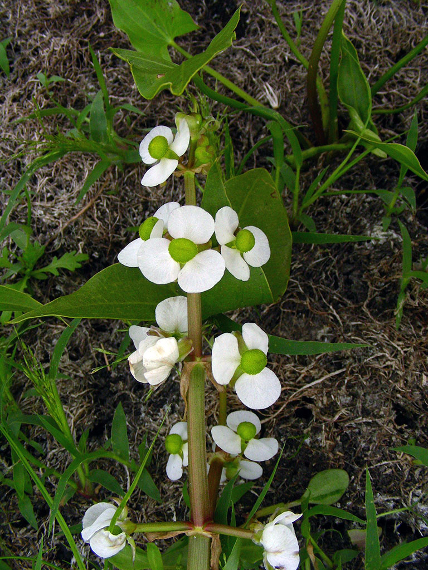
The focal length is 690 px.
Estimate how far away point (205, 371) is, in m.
0.24
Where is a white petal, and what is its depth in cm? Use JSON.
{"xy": [224, 358], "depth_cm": 22.8}
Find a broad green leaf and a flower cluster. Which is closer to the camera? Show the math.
Broad green leaf: at (109, 298), depth ~ 24.4 cm
Flower cluster: at (161, 342), depth ~ 22.1 cm
Comparison: 22.1 < 24.4
Closer: flower cluster
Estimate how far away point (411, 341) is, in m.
0.31
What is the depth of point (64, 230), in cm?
35.5
